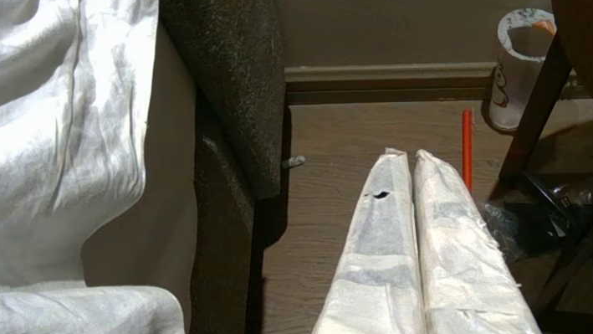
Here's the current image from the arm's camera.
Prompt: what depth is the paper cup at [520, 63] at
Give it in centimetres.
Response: ~72.3 cm

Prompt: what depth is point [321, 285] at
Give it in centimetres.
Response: ~79.5 cm

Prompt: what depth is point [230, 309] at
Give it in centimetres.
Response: ~59.3 cm

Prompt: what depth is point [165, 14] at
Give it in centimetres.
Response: ~41.9 cm

